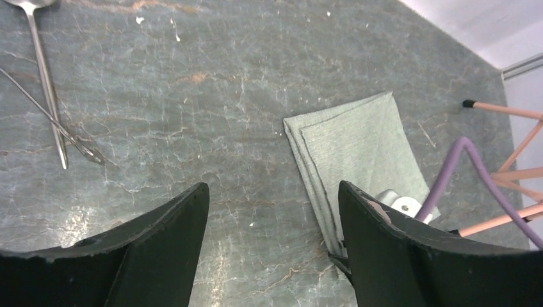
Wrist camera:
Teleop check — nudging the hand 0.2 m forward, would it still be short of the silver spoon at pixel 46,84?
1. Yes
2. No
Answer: 2.
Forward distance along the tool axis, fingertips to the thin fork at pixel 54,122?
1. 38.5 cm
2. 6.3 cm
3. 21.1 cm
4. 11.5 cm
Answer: 4.
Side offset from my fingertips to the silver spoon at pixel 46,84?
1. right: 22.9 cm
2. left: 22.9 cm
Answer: 2.
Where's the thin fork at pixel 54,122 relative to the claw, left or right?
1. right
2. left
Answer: 2.
